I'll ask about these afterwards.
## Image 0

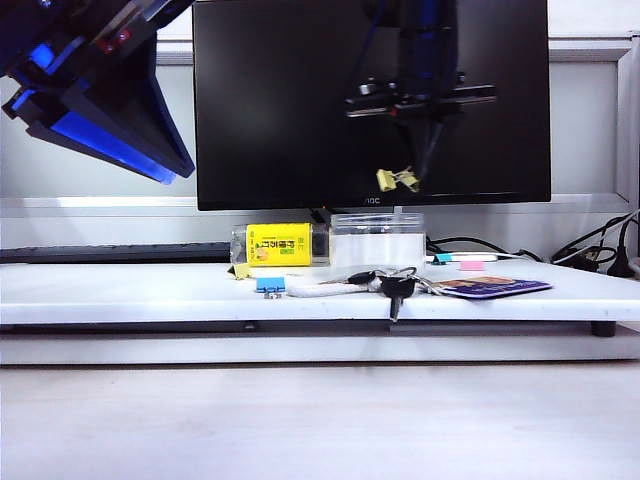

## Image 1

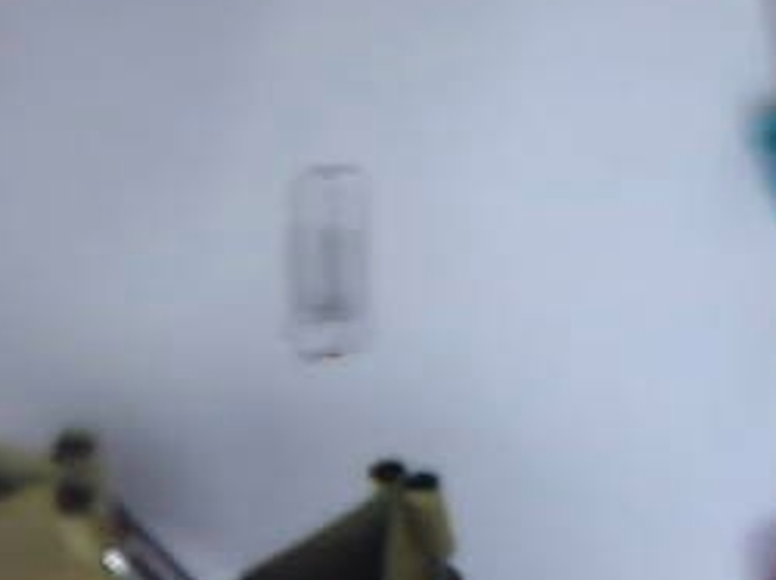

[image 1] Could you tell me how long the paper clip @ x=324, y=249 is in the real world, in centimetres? 2.8
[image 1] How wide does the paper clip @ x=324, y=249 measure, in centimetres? 1.2
